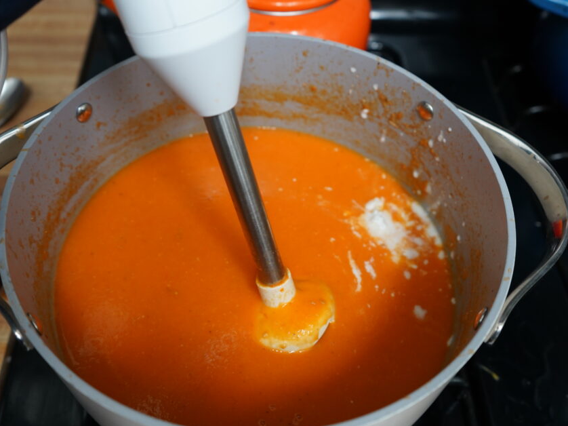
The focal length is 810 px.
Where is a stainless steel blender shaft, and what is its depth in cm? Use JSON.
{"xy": [245, 194], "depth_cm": 43.3}
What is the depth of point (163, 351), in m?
0.515
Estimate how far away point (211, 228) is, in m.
0.579
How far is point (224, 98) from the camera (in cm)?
39.2
